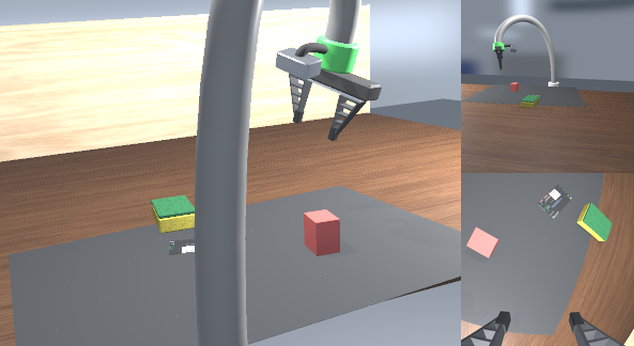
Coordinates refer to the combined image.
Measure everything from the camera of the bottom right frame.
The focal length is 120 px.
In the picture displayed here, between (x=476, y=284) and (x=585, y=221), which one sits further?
(x=585, y=221)

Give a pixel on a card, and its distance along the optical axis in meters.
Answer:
(555, 201), 0.266 meters

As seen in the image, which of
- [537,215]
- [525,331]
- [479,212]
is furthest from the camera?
[525,331]

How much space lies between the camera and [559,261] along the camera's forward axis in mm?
291

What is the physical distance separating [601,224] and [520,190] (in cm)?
22.6

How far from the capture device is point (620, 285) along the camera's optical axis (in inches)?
16.25

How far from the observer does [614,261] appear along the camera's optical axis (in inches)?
14.72

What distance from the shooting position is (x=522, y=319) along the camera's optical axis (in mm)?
275

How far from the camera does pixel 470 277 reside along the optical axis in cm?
21.7

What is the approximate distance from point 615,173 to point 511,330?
69.2 cm

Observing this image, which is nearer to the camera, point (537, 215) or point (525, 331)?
point (537, 215)

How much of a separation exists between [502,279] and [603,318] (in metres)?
0.419

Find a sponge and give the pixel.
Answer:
(595, 222)

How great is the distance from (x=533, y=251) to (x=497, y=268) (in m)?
0.090

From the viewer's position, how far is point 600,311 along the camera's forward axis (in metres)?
0.386

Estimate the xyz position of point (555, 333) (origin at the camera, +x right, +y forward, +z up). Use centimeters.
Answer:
(2.6, 32.1, -23.3)

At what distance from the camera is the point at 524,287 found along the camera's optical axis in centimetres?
26.6

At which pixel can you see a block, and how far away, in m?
(483,242), 0.176 m

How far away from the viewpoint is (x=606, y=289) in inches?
14.81

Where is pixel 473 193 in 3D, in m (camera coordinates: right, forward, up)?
(-0.163, 0.195, 0.147)
